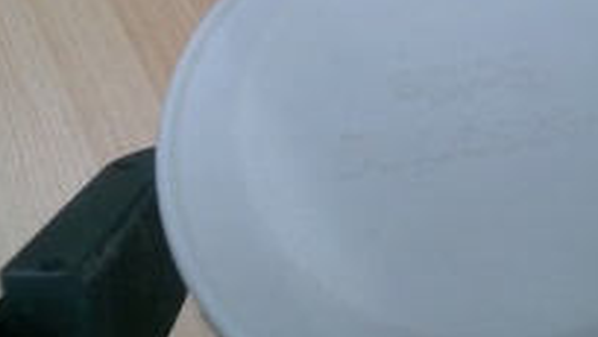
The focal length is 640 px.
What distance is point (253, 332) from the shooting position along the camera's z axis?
6.4 cm

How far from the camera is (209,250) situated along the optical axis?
0.07 meters

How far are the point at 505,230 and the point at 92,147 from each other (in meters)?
0.18

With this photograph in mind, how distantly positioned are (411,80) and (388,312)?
27 millimetres

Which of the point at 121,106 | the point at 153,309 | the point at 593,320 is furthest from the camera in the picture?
the point at 121,106

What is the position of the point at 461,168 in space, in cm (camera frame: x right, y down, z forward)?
(1.8, 0.0, 7.0)

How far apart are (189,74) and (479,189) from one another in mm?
37

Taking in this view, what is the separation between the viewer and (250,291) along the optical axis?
0.07m

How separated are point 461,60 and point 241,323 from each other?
39 mm

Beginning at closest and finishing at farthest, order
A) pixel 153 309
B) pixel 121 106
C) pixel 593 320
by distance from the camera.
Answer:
pixel 593 320, pixel 153 309, pixel 121 106

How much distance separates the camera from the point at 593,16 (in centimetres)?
7.6

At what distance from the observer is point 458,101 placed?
0.240 feet

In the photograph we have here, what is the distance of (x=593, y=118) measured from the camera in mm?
71

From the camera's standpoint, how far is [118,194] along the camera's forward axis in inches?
3.34

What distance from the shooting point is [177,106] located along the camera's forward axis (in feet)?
0.25

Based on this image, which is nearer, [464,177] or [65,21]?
[464,177]

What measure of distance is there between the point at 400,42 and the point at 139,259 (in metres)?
0.04

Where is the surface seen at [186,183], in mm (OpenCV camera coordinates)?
(-12, 2, 72)

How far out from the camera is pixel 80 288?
6.9 cm

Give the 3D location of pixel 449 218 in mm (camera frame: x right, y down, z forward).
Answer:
(16, 5, 67)
